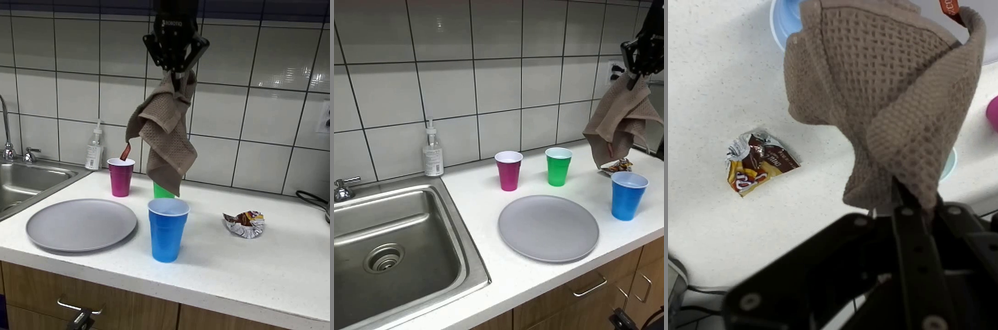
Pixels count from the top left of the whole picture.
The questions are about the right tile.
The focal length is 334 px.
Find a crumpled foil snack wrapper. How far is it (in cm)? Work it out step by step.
Pixel: (759, 160)
Opposite edges: (728, 172), (783, 143)
Span in pixels = √((783 − 728)² + (172 − 143)²) = 62 px
True span ≈ 9.4 cm
Depth = focal length × true span ÷ span in pixels = 334 × 9.4 ÷ 62 = 50.6 cm
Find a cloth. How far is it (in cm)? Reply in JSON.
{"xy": [885, 83], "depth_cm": 15.1}
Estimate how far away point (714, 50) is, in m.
0.452
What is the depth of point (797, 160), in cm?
57.9
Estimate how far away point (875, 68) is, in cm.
15.1
